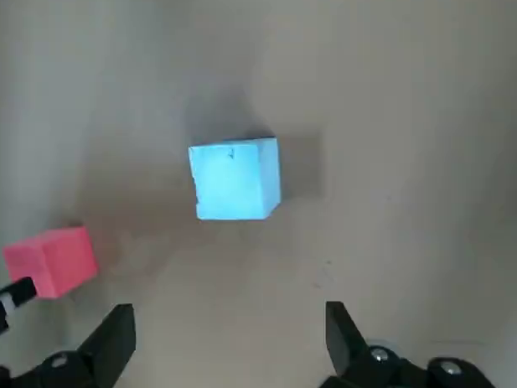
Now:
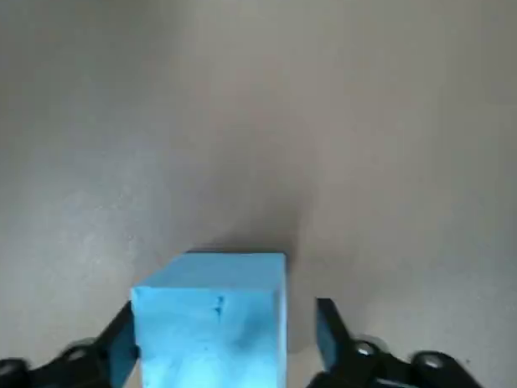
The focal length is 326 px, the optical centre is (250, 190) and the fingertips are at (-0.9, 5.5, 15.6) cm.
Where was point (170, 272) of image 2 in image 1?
[209, 145]
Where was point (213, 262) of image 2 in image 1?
[233, 142]
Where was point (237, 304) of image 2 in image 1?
[240, 152]
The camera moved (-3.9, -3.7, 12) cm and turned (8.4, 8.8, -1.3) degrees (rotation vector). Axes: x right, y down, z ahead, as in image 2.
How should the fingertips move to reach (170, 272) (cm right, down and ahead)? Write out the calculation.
Match in image 1: (209, 145)
Lens distortion: small
With the camera's turn undone = (209, 145) rotated by (-8.4, -8.8, 1.3) degrees = (158, 191)
Disparity in y = 191 − 272 = -81 px
Pixels from centre = 191 − 190 = 1 px
Depth = (focal length × move down − pixels from centre × move ahead) / disparity = (326 × (-3.7) − 1 × 12) / (-81) = (-1206.2 − 12) / (-81) = -1218.2 / (-81) = 15.0 cm
Right of the camera = (x − centre x) × depth / focal length = (170 − 250) × 15.0 / 326 = -3.7 cm
Down from the camera = (y − centre y) × depth / focal length = (272 − 190) × 15.0 / 326 = 3.8 cm
From the fingertips = (right, down, depth) − fingertips = (-3.7, 3.8, 15.0) − (-0.9, 5.5, 15.6) = (-2.8, -1.7, -0.6) cm
Between the fingers? maybe
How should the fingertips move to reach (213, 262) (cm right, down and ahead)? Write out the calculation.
Match in image 1: (233, 142)
Lens distortion: small
With the camera's turn undone = (233, 142) rotated by (-8.4, -8.8, 1.3) degrees = (183, 189)
Disparity in y = 189 − 262 = -73 px
Pixels from centre = 189 − 190 = -1 px
Depth = (focal length × move down − pixels from centre × move ahead) / disparity = (326 × (-3.7) − (-1) × 12) / (-73) = (-1206.2 − (-12)) / (-73) = -1194.2 / (-73) = 16.4 cm
Right of the camera = (x − centre x) × depth / focal length = (213 − 250) × 16.4 / 326 = -1.9 cm
Down from the camera = (y − centre y) × depth / focal length = (262 − 190) × 16.4 / 326 = 3.6 cm
From the fingertips = (right, down, depth) − fingertips = (-1.9, 3.6, 16.4) − (-0.9, 5.5, 15.6) = (-1.0, -1.9, 0.8) cm
Between the fingers? maybe
